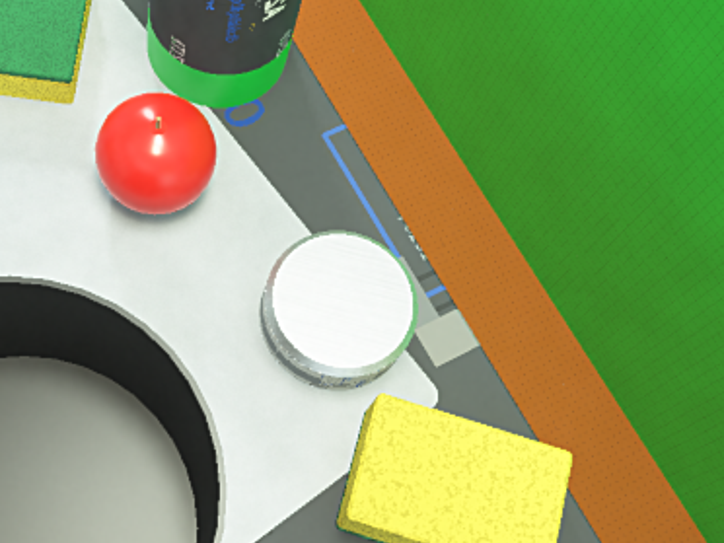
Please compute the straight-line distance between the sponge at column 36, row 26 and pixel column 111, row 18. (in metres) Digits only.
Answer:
0.061
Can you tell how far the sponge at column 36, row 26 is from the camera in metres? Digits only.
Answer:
0.697
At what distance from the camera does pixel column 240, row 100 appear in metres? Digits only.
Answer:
0.734
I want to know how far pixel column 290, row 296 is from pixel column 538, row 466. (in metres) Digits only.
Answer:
0.156
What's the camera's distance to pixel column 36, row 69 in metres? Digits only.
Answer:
0.688
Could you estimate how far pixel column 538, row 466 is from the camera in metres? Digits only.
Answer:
0.655
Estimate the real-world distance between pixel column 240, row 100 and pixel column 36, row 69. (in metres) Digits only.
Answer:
0.124
